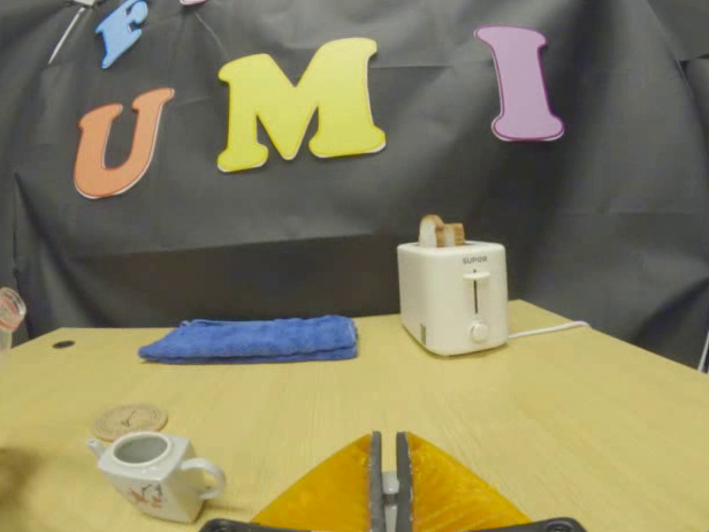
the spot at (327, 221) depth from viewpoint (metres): 0.785
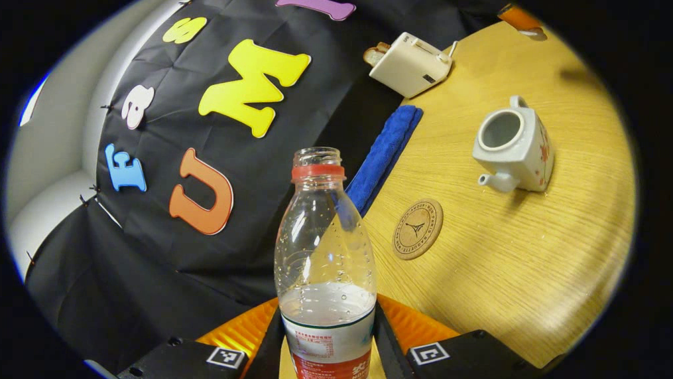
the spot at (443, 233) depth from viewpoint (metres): 0.218
